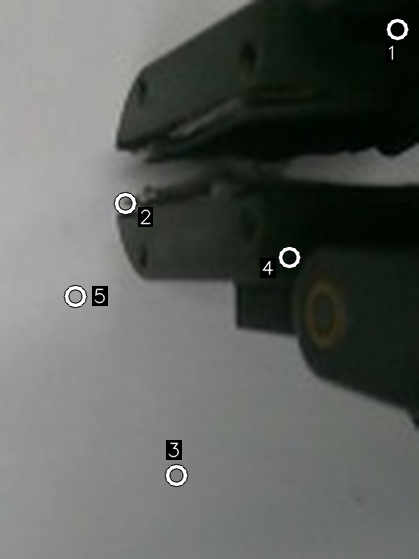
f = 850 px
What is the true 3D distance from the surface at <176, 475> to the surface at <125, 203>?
About 1.5in.
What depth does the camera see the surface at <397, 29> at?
About 2.9in.
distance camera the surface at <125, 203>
About 4.4in.
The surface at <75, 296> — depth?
About 4.5in.
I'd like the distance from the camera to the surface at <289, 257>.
About 2.9in.
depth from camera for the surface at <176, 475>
About 4.5in.
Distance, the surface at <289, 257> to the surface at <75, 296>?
About 1.8in.
